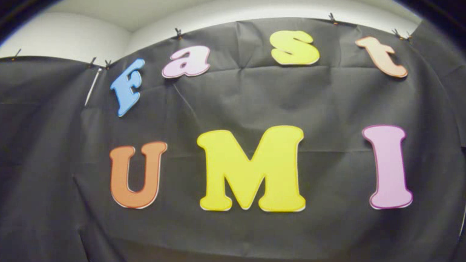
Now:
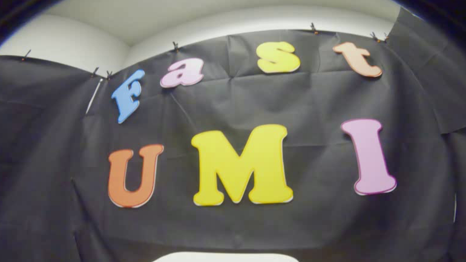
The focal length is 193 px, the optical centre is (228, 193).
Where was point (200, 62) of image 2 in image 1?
[205, 50]
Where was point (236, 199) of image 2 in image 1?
[245, 206]
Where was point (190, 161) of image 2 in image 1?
[196, 162]
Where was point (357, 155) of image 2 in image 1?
[376, 166]
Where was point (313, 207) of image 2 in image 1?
[324, 218]
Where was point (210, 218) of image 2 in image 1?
[218, 223]
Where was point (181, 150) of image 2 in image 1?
[186, 150]
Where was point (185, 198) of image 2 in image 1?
[191, 201]
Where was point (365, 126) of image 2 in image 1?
[388, 133]
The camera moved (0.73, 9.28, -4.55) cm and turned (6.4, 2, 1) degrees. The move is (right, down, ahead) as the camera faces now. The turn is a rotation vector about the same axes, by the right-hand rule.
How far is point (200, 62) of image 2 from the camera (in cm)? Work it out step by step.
Same point in image 1: (205, 50)
Lens distortion: too large to triangulate
Depth ≈ 72.6 cm
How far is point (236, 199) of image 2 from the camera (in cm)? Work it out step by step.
Same point in image 1: (245, 206)
Lens distortion: small
Corrected for the turn = (245, 206) rotated by (-6.4, -2, -1) degrees = (239, 228)
Disparity in y = 228 - 199 = 29 px
Pixels from centre = 228 - 193 = 35 px
Depth = (focal length * move down - pixels from centre * move ahead) / disparity = (193 * 9.28 - 35 * (-4.55)) / 29 = (1791.04 - (-159.25)) / 29 = 1950.29 / 29 = 67.3 cm
